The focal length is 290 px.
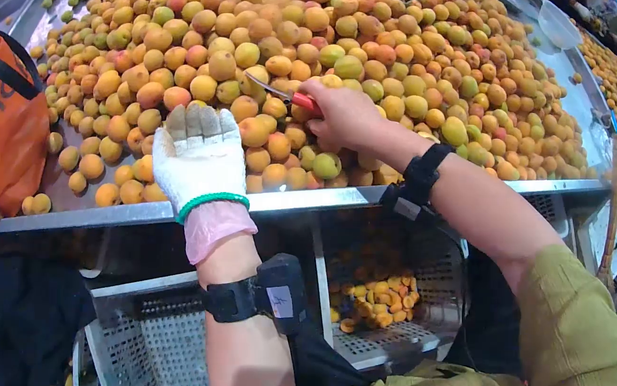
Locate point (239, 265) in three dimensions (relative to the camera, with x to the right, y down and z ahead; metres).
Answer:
(-0.061, 0.064, 0.248)

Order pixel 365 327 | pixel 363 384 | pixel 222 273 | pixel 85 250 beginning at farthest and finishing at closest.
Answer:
pixel 365 327 → pixel 85 250 → pixel 363 384 → pixel 222 273

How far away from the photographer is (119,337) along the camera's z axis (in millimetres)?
557

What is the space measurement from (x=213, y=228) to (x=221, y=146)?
11.1cm

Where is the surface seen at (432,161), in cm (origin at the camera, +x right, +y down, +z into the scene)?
(13.6, -3.6, 29.7)

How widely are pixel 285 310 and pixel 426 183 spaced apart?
19.8cm

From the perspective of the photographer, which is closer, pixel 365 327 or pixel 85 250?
pixel 85 250

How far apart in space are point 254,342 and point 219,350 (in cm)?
3.8

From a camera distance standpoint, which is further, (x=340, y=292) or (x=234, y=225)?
(x=340, y=292)

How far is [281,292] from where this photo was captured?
9.10 inches

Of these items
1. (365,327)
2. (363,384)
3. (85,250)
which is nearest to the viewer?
(363,384)

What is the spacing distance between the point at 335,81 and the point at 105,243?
554mm

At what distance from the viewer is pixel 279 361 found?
248mm

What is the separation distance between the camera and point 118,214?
0.354 meters

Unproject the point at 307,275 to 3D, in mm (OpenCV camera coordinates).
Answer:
(-1, 158, 546)

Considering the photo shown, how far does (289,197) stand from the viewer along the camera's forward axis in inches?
15.90

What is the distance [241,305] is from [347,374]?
225 millimetres

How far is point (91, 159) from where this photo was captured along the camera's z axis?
383mm

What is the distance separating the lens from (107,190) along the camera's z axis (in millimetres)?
375

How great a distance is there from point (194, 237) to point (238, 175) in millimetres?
73

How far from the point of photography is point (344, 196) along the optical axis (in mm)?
404

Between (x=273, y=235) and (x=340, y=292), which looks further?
(x=340, y=292)

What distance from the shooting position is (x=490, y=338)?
385 millimetres
